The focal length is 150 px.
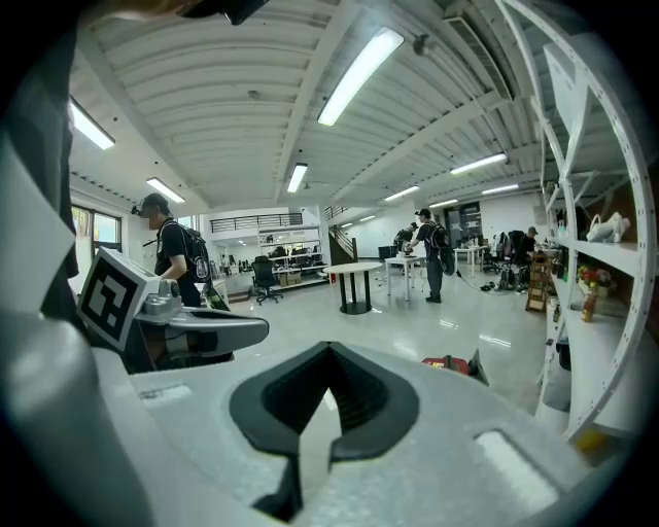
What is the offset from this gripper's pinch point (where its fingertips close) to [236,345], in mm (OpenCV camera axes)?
(-89, 27, 28)

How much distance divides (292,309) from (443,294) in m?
2.915

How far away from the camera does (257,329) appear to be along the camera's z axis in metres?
0.156

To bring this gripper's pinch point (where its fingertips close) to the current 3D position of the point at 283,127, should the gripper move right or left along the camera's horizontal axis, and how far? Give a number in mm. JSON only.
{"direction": "left", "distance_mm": 656}

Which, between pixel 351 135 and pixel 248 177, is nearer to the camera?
pixel 351 135

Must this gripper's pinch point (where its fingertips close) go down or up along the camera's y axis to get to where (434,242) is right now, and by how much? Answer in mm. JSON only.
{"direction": "up", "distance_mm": 431}

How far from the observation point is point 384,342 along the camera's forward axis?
1572 mm

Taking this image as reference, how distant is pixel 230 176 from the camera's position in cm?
265.2

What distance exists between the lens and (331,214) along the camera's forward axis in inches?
221.28

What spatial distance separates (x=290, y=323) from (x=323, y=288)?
6.477 ft

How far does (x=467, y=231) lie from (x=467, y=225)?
182mm

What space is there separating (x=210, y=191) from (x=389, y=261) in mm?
4415

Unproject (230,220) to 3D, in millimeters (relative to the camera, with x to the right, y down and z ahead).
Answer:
(-3309, -1504, 4508)

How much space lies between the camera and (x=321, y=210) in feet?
16.046

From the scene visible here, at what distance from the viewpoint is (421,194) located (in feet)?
15.294

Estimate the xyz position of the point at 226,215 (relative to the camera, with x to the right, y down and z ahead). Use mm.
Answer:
(-3427, -1665, 4416)

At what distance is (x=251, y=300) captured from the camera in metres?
3.738

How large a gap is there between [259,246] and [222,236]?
159.8 cm

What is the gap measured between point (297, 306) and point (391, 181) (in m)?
4.140

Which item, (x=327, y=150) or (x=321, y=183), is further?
(x=321, y=183)

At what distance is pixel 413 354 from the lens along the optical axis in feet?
4.213

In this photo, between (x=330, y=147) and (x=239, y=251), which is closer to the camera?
(x=330, y=147)

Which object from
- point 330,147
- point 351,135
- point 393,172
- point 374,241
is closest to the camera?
point 351,135

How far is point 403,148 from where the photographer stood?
2260 mm

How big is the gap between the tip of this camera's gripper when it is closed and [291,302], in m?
3.424

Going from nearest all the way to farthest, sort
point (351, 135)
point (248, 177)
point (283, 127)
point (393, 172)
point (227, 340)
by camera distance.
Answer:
1. point (227, 340)
2. point (283, 127)
3. point (351, 135)
4. point (248, 177)
5. point (393, 172)

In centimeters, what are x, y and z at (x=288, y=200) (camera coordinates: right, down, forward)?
(-129.2, -204.6, 451.1)
